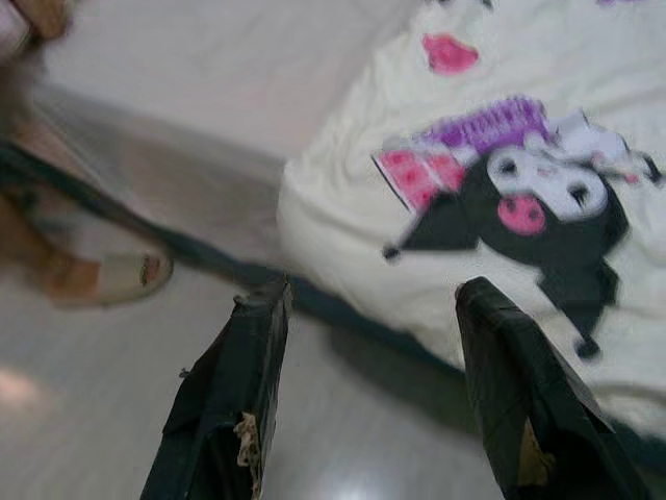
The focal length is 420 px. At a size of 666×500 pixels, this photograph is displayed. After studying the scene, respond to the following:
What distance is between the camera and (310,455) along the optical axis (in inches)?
29.21

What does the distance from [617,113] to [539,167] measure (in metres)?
0.118

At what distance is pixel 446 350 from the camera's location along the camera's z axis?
389 mm

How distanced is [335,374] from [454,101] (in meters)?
0.566

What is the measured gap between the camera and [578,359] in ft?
1.100

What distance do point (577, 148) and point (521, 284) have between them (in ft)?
0.530

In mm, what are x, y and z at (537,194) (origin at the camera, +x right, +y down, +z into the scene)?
(187, -46, 380)

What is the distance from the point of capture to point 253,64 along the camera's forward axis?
645mm

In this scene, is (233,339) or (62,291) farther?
(62,291)

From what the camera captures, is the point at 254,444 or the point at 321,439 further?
the point at 321,439

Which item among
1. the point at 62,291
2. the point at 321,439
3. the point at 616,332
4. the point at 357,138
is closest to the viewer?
the point at 616,332

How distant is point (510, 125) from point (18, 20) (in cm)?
85.3

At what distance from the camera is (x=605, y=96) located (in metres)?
0.443

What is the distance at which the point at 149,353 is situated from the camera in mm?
873

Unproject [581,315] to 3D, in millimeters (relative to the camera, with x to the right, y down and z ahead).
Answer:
(203, 56, 340)

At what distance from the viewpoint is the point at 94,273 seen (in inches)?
37.69

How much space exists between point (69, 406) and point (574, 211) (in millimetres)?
944

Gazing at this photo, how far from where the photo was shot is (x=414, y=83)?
1.567ft

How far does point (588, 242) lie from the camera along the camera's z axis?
0.356 m

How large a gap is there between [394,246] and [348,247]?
0.046m

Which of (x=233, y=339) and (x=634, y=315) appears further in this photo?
(x=634, y=315)

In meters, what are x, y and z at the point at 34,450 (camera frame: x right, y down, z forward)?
(-0.571, 0.395, 0.813)

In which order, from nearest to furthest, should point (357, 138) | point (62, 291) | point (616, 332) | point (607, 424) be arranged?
point (607, 424), point (616, 332), point (357, 138), point (62, 291)
